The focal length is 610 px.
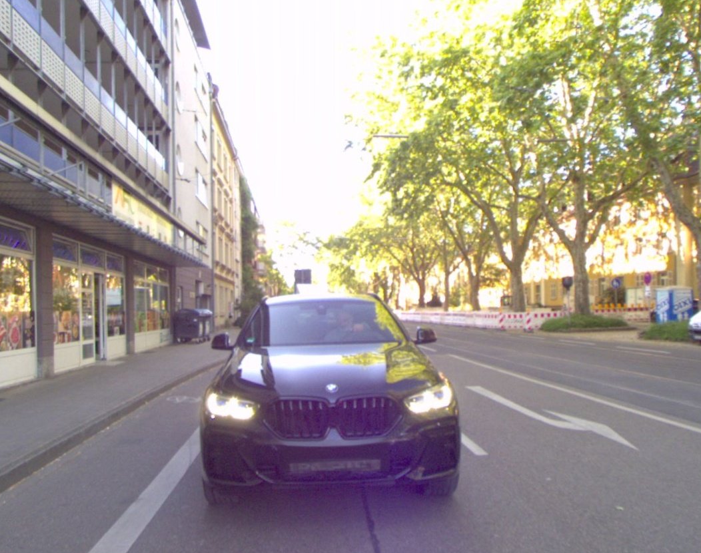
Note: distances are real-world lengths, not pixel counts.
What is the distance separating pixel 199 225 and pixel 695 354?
23166mm

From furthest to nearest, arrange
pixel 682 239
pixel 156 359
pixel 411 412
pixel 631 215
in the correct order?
pixel 631 215
pixel 682 239
pixel 156 359
pixel 411 412

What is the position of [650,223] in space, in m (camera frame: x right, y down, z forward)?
(23.13, -3.98, 48.65)

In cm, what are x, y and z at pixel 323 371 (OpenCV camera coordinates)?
(-23, 78, 487)

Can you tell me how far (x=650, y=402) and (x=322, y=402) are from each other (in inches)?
296

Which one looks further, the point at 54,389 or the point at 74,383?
the point at 74,383

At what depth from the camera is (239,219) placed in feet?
176

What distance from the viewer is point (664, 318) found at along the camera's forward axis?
29931 millimetres

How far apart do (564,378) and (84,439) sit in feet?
32.0

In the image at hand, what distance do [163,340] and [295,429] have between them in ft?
65.0

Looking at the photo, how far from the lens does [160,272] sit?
22.8m

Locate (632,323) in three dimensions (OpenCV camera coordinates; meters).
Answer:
(18.15, 3.13, 40.17)

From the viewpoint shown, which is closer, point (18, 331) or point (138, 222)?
point (18, 331)

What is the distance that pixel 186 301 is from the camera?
26.9 m

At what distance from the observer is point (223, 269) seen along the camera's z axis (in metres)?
41.4

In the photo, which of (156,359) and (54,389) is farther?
(156,359)

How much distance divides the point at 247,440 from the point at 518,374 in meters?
10.9

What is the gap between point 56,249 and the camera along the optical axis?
44.1 ft

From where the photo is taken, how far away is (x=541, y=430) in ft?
25.7

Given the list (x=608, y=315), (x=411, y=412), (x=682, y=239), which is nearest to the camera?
(x=411, y=412)

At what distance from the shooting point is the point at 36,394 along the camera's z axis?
10543 mm

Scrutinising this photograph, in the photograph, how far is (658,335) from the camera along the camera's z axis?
25.1m

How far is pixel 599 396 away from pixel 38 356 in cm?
1039
